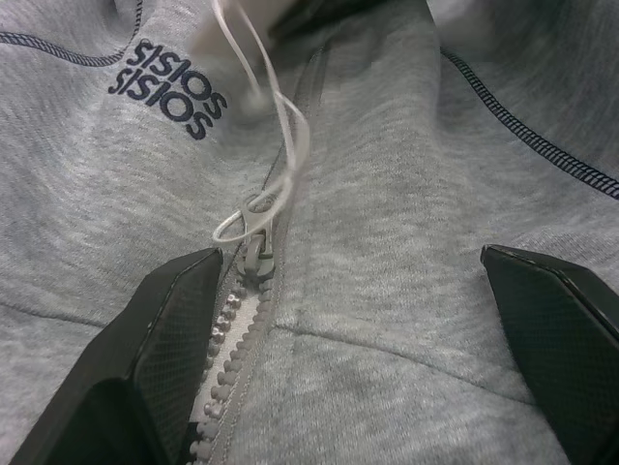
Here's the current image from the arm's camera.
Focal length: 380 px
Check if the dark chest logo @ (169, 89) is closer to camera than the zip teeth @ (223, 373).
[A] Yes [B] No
[B]
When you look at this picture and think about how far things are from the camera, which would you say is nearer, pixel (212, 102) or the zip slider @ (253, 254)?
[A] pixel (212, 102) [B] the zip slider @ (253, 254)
[B]
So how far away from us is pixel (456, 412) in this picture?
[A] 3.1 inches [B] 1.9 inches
[A]
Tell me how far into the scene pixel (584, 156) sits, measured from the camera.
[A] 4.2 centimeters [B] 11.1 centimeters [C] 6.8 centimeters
[B]
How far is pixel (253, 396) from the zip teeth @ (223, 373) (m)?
0.009 meters
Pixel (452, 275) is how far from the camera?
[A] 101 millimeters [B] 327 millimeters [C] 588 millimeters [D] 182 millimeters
[A]
